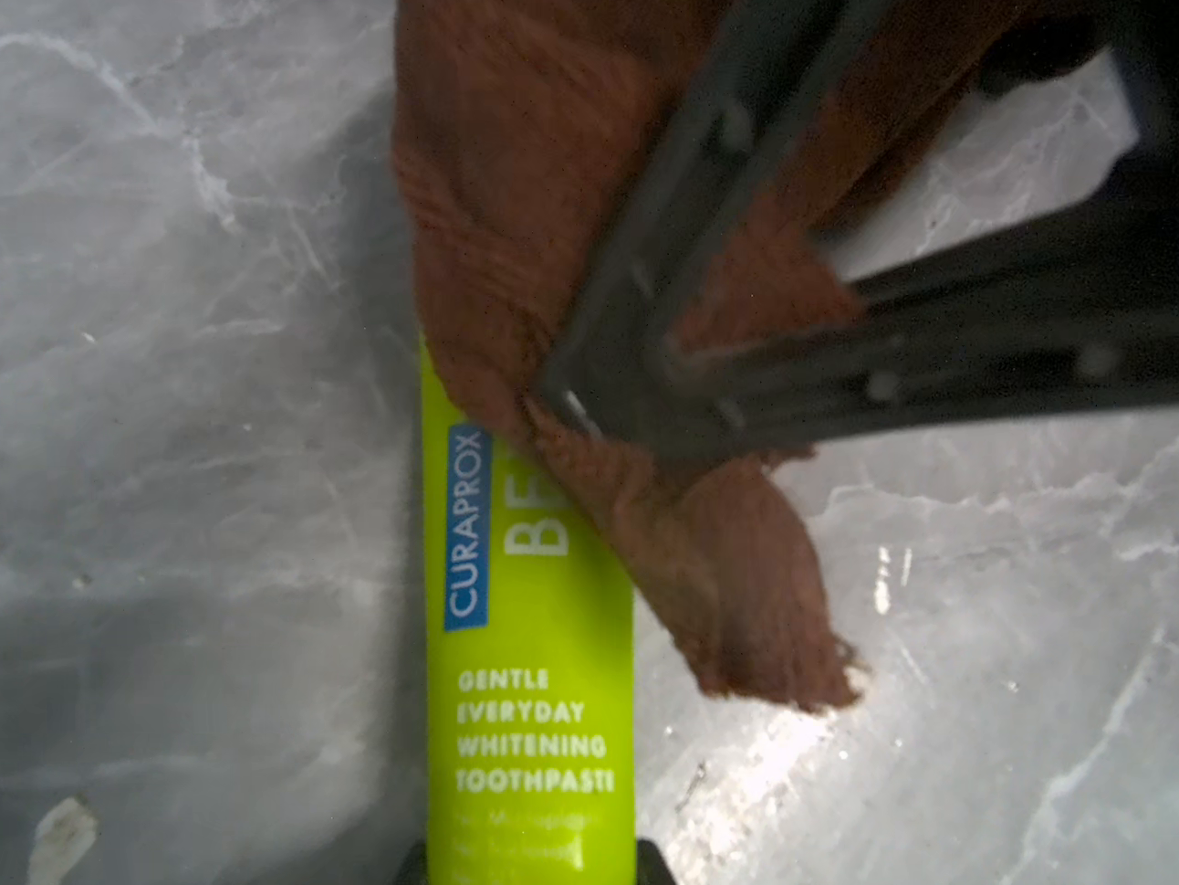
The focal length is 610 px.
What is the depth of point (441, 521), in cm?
9.3
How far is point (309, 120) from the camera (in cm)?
12.7
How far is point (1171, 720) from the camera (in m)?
0.12
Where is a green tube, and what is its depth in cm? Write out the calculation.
Location: (526, 584)
Edges: (427, 713), (630, 713)
Apparent span = 630 − 427 = 203 px
Actual span ≈ 3.0 cm
Depth = focal length × actual span / apparent span = 610 × 3.0 / 203 = 9.0 cm
